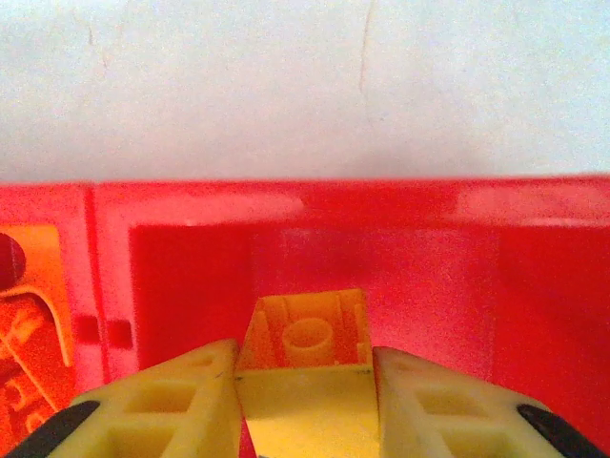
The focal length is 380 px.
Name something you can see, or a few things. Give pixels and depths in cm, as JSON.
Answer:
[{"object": "small yellow plastic toy brick", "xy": [308, 335], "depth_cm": 10.0}, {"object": "long red plastic tray", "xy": [285, 205], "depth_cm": 7.9}]

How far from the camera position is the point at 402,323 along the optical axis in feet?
0.49

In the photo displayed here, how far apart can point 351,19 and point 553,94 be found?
0.259ft

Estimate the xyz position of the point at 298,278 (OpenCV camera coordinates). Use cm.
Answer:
(-0.2, 2.0, 15.6)

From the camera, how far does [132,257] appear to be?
8.7cm

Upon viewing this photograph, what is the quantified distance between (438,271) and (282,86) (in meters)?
0.10

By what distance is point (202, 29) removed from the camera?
15.3cm

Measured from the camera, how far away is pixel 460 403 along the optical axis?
71mm

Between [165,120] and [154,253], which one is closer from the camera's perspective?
[154,253]

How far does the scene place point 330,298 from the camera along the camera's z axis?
107mm

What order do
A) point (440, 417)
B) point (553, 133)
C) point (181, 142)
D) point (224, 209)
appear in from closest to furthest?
point (440, 417) → point (224, 209) → point (553, 133) → point (181, 142)

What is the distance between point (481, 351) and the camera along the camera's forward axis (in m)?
0.15

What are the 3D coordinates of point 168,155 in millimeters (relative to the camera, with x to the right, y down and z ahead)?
(-59, -32, 163)

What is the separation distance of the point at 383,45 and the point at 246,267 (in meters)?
0.10

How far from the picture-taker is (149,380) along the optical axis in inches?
2.83

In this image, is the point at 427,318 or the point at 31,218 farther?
the point at 427,318

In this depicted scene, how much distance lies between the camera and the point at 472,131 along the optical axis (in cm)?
14.0

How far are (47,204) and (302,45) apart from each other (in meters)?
0.11
